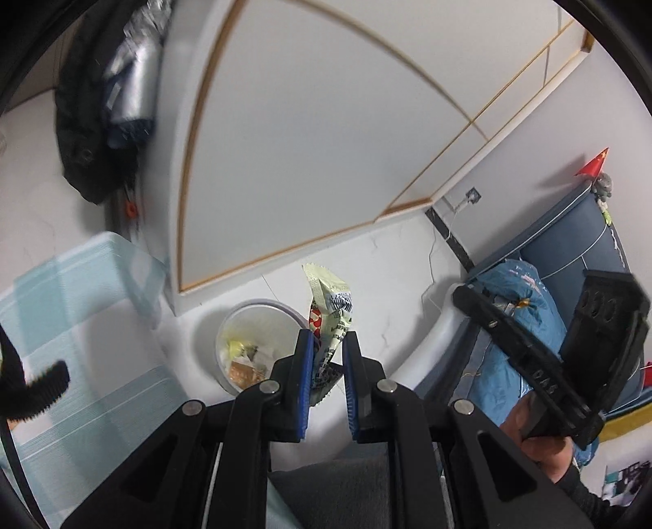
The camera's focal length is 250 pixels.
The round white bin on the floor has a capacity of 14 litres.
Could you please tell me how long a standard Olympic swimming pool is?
50 metres.
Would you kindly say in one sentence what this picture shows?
It shows a gripper holding a crumpled packet close to a white bin on a pale floor, with a second hand-held gripper on the right.
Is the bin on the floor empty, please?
No, it has litter inside.
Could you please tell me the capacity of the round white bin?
The round white bin has a capacity of 14 litres.
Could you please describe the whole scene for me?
A black gripper with blue-lined fingers holds a crumpled green and white packet near a round white bin that has some litter in it. Around it are a glossy white floor, white cabinet panels with gold-coloured trim and a light blue checked cloth. On the right, a hand holds another black gripper device in front of blue fabric items.
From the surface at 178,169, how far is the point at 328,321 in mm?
Roughly 240 millimeters.
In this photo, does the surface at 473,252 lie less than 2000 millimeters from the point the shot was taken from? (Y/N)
Y.
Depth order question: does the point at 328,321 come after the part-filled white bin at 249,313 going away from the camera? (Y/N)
N.
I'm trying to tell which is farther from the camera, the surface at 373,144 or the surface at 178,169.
It would be the surface at 373,144.
